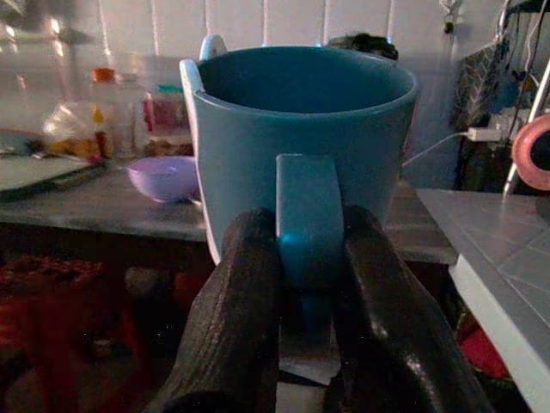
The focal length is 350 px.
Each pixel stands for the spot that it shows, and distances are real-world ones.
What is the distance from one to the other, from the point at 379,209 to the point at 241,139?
0.053 meters

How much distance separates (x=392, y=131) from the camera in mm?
98

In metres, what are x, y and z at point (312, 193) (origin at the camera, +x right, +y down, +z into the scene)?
(0.008, -0.002, 0.078)

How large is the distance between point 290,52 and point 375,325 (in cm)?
13.4

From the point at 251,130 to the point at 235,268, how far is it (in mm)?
37

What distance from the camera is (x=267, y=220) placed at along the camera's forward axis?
83mm

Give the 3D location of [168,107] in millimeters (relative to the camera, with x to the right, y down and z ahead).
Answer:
(-249, -219, 807)

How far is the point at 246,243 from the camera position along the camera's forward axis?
73 mm

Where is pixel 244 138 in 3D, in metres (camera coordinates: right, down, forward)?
(-0.008, -0.016, 0.089)

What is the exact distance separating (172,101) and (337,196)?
808 millimetres

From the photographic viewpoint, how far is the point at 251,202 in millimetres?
99

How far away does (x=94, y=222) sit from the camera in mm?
493

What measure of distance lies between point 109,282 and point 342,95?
868 mm

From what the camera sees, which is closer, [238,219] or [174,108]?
[238,219]

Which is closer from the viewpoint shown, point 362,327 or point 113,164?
point 362,327

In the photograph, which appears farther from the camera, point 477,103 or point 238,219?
point 477,103

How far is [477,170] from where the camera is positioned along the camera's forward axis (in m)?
0.825

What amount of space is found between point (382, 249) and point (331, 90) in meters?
0.103

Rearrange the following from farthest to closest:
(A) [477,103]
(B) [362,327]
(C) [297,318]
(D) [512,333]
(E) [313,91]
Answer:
(A) [477,103] → (D) [512,333] → (E) [313,91] → (C) [297,318] → (B) [362,327]

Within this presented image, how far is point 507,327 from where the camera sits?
1.032ft

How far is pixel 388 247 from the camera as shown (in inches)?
2.89

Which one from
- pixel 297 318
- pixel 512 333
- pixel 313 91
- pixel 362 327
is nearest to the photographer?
pixel 362 327

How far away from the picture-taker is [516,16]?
0.739 m
